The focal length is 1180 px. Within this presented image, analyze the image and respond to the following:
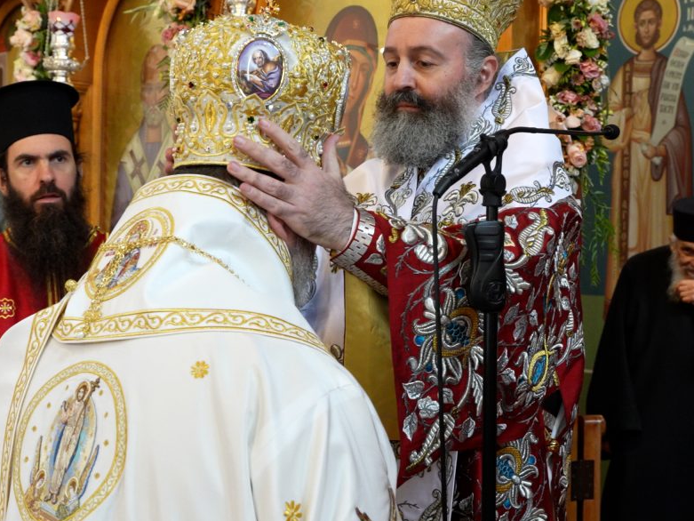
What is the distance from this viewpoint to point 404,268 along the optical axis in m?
2.26

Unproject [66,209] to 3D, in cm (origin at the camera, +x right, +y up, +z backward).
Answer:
(-82, 15, -351)

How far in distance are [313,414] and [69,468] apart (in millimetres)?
352

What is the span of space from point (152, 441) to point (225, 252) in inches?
11.2

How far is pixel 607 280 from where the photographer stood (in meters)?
7.58

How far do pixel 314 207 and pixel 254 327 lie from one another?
370mm

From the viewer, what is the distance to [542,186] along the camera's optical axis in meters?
2.47

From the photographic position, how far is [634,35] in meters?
7.47

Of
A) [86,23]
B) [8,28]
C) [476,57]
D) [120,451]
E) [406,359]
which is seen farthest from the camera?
[8,28]

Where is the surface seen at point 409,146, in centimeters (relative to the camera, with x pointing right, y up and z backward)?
(14, 25, -262)

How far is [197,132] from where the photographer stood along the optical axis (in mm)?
1825

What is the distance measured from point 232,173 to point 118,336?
30 centimetres

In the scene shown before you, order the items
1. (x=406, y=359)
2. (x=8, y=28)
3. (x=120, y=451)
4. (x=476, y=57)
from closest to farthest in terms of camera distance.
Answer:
(x=120, y=451) < (x=406, y=359) < (x=476, y=57) < (x=8, y=28)

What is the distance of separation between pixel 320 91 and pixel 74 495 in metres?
0.72

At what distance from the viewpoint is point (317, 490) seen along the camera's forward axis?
59.0 inches

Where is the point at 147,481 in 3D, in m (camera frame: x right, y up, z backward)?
(-0.26, -0.29, -1.57)

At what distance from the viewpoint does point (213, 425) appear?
1.55 metres

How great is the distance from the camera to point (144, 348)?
1.61 metres

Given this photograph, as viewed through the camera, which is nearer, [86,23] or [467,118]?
[467,118]

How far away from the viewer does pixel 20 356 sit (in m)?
1.90

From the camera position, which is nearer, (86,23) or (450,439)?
(450,439)

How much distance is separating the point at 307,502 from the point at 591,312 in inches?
251

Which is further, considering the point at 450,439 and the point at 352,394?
the point at 450,439
